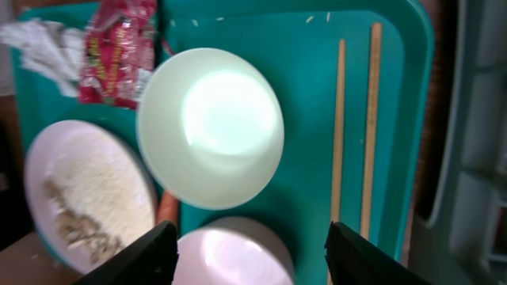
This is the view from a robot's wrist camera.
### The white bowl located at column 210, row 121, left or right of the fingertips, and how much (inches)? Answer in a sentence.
In the left-right direction, the white bowl located at column 210, row 121 is displaced from the claw by 1.5 in left.

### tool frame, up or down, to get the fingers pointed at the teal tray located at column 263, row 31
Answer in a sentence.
In the end effector's frame, the vertical direction toward the teal tray located at column 263, row 31 is up.

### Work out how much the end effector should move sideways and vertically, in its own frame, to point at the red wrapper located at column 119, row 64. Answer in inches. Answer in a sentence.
The in-plane displacement from the gripper axis to the red wrapper located at column 119, row 64 amounts to 4.9 in left and 1.5 in up.

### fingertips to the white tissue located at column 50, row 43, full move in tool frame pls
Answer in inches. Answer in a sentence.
The hand-frame displacement from the fingertips to the white tissue located at column 50, row 43 is 7.4 in left, 2.2 in up and 7.0 in forward.

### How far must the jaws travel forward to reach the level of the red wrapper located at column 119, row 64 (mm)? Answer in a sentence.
The remaining forward travel before the fingers are even with the red wrapper located at column 119, row 64 is 172 mm.

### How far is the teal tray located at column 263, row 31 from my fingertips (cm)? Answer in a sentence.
The distance from the fingertips to the teal tray located at column 263, row 31 is 17.1 cm.

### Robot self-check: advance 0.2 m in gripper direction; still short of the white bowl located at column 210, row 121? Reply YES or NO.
NO

